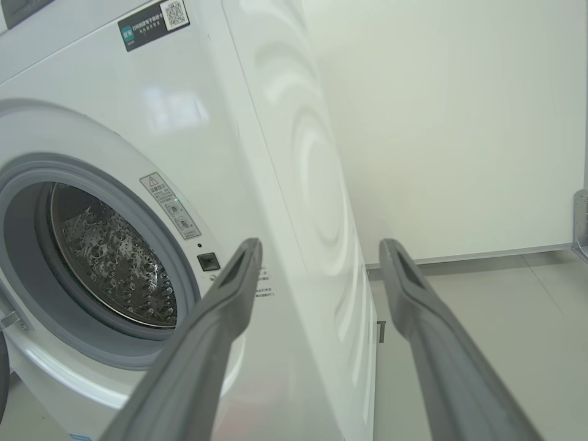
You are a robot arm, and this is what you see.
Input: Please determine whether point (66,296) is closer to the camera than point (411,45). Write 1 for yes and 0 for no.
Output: 1
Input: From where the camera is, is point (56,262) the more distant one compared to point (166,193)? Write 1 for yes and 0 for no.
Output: 1
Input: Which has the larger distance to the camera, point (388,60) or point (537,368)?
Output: Point (388,60).
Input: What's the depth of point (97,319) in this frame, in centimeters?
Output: Maybe 52.3 centimeters.
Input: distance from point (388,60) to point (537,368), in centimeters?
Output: Roughly 78.3 centimeters.
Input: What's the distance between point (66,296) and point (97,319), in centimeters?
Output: Approximately 6.2 centimeters.
